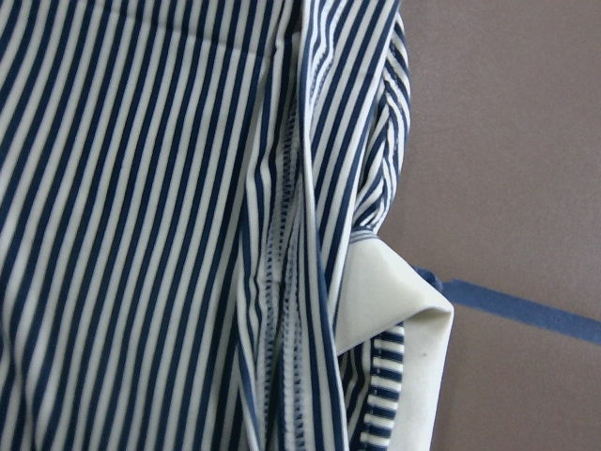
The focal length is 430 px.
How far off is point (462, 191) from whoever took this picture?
191 millimeters
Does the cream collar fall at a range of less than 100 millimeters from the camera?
No
